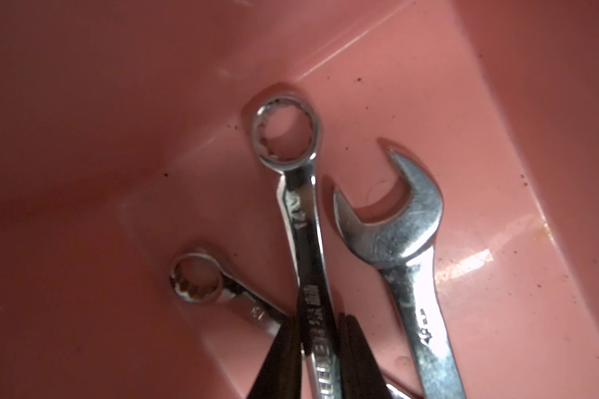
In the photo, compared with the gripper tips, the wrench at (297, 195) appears higher.
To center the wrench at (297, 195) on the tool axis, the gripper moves 0.8 centimeters to the left and 4.6 centimeters up.
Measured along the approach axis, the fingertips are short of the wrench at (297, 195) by 1.0 centimeters.
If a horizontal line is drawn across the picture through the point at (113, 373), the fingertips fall above it.
